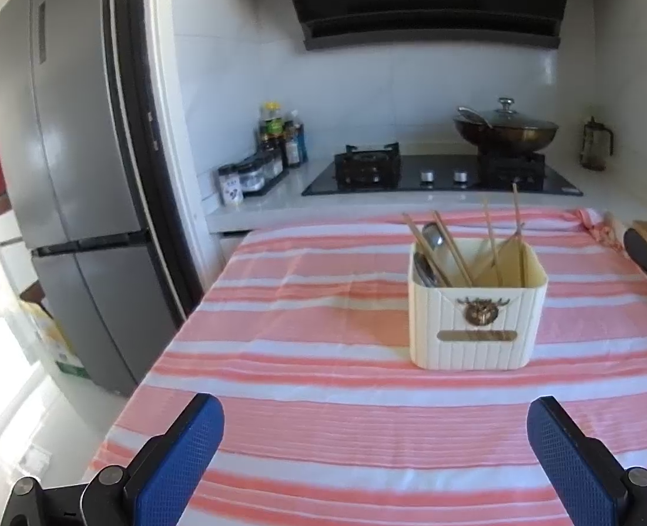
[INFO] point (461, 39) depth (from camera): 98.7 cm
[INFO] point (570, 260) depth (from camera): 58.8 cm
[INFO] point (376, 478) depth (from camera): 30.7 cm
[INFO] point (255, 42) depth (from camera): 116.1 cm
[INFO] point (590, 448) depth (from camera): 6.3 cm
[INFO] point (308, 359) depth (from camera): 47.6 cm
